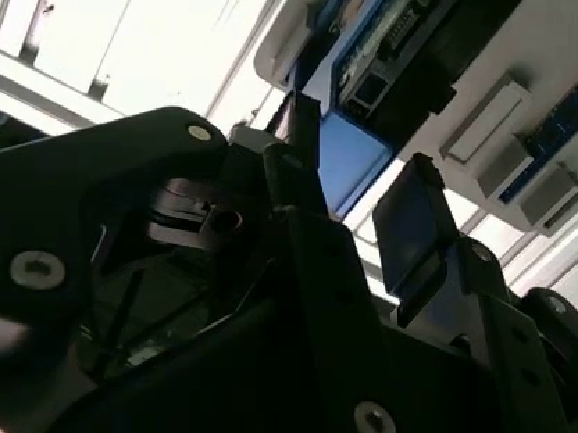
What's farther from the viewpoint: the surface at column 541, row 0 or the surface at column 216, row 150? Answer in JSON.
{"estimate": "surface at column 541, row 0"}
What's farther from the viewpoint: the surface at column 21, row 113 or the surface at column 68, row 199? Answer in JSON.
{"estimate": "surface at column 21, row 113"}
What's farther from the viewpoint: the surface at column 86, row 115 or the surface at column 571, row 63? Answer in JSON.
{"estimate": "surface at column 86, row 115"}
Tell me the distance from the viewpoint to the surface at column 150, row 228. [inches] Answer in JSON.
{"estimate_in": 4.2}
Let me check the distance from the surface at column 68, row 199 to the surface at column 541, row 0. [inches] Answer in JSON.
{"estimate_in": 10.4}
For the log: distance between the surface at column 571, row 63 and the surface at column 21, row 113? [inches] Answer in JSON.
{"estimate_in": 12.2}
The surface at column 150, row 228 to the surface at column 86, row 115, how far? [inches] Answer in JSON.
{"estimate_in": 9.5}
